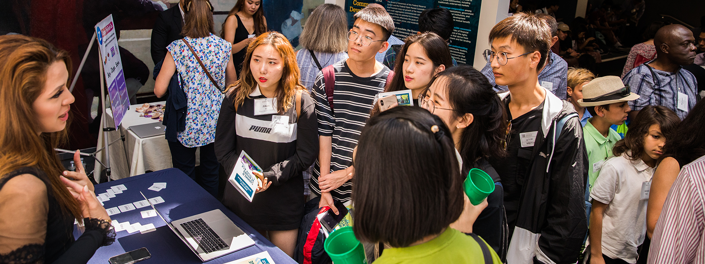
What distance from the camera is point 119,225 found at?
2.12m

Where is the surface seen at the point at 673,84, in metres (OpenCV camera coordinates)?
(2.67, -0.39, 3.61)

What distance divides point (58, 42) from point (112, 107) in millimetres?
1419

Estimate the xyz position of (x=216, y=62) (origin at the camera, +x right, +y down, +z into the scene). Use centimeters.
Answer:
(-105, -54, 333)

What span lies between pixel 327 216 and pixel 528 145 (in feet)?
3.44

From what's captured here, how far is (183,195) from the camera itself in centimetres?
251

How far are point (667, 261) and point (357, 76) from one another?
1675 millimetres

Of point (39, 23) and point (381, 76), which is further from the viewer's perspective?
point (39, 23)

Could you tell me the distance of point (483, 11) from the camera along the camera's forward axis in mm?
4203

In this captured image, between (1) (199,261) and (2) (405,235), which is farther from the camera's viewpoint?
(1) (199,261)

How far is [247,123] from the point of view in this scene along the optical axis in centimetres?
239

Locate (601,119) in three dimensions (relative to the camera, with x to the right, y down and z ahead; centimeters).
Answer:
(156, -8, 271)

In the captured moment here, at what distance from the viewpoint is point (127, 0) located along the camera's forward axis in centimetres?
436

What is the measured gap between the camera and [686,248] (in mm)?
1269

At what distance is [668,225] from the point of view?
131cm

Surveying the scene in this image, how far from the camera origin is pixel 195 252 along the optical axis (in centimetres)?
192

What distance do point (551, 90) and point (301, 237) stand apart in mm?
2232

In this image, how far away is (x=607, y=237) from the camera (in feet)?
8.00

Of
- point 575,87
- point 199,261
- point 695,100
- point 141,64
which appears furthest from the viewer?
point 141,64

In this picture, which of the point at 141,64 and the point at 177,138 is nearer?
the point at 177,138

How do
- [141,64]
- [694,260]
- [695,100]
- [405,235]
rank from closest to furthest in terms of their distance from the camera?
[405,235], [694,260], [695,100], [141,64]

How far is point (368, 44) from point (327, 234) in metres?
1.06

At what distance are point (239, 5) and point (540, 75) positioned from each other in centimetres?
293
